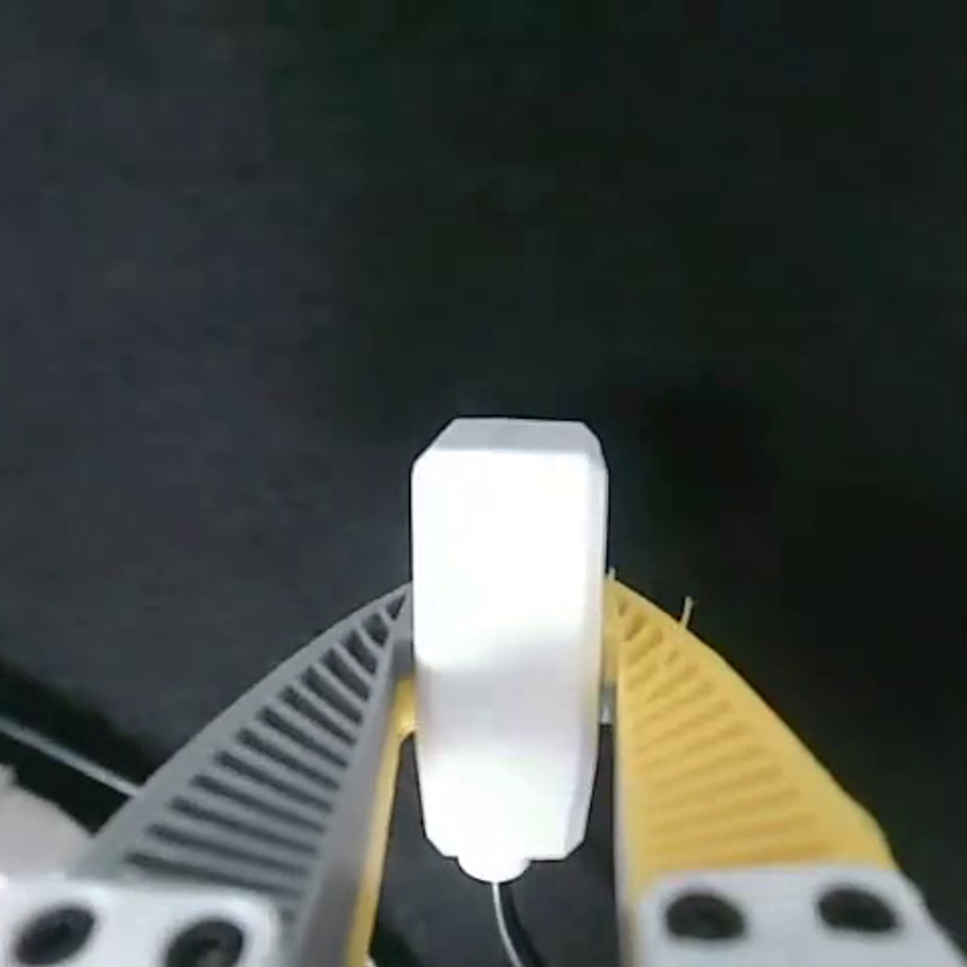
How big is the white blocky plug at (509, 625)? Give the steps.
True size: about 5.7 cm
Edges: (509, 420), (509, 879)
Apparent size = 879 - 420 = 459 px
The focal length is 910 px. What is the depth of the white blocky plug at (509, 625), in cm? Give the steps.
Distance from the camera = focal length * true size / apparent size = 910 * 5.7 / 459 = 11.3 cm
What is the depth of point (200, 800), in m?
0.087
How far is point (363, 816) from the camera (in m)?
0.092
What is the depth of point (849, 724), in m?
0.144
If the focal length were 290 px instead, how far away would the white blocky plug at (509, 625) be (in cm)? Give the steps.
Distance from the camera = focal length * true size / apparent size = 290 * 5.7 / 459 = 3.6 cm
